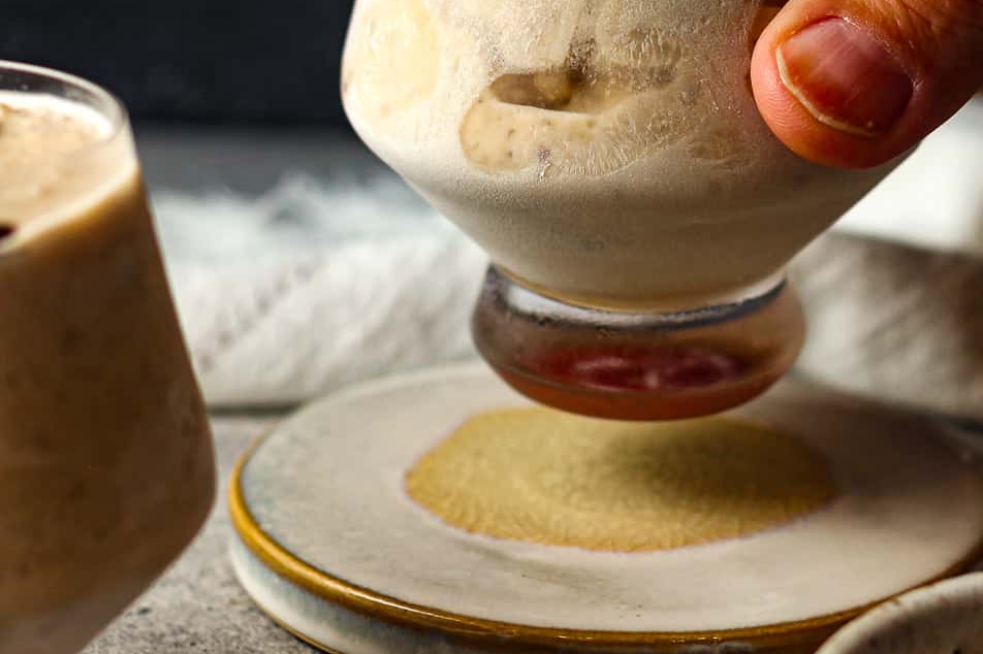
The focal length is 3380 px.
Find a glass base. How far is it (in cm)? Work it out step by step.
Position in the image: (637, 350)
Opposite edges: (474, 342), (794, 357)
Span in pixels = √((794 − 474)² + (357 − 342)²) = 320 px
Actual span ≈ 5.8 cm
Distance from the camera = focal length × actual span ÷ span in pixels = 3380 × 5.8 ÷ 320 = 61.3 cm
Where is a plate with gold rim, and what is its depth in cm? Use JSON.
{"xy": [593, 535], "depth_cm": 60.9}
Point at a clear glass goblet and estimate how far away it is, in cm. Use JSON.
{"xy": [610, 67], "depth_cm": 55.4}
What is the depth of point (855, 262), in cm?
71.2
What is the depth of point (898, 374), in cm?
70.4
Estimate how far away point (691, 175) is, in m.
0.557
